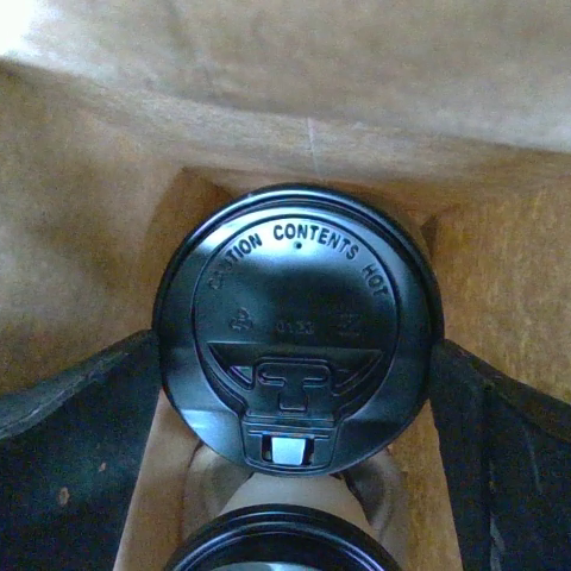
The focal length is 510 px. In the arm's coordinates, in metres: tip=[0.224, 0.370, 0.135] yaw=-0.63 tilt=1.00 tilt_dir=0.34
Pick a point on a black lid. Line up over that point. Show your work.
Black lid: at (297, 321)
Where the gripper would land: (292, 344)
Offset right in the image ≈ -0.005 m
Offset up in the image ≈ 0.009 m
Image right, in the arm's axes = (cos(yaw), sin(yaw)) = (cos(-0.63), sin(-0.63)) = (0.808, -0.589)
Image up, in the arm's axes = (-sin(yaw), cos(yaw)) = (0.589, 0.808)
Move = offset right × image right + offset up × image up = -0.005 × (0.808, -0.589) + 0.009 × (0.589, 0.808) = (0.001, 0.010) m
New position = tip + move = (0.224, 0.370) + (0.001, 0.010) = (0.225, 0.380) m
Distance to move = √(0.001² + 0.010²) = 0.010 m
Lined up before the move (within 0.02 m)? 0.010 < 0.02, so yes
